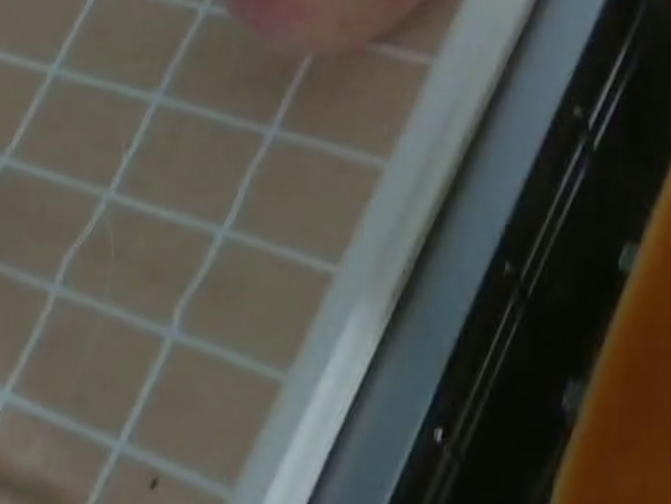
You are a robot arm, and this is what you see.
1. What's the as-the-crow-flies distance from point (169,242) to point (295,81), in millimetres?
approximately 72 millimetres
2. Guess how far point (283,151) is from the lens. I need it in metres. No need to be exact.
approximately 0.44 metres
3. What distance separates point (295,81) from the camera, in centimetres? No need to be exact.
approximately 45 centimetres
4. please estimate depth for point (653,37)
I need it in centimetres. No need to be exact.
approximately 24 centimetres
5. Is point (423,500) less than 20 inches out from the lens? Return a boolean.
true
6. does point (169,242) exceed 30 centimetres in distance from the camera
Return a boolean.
true
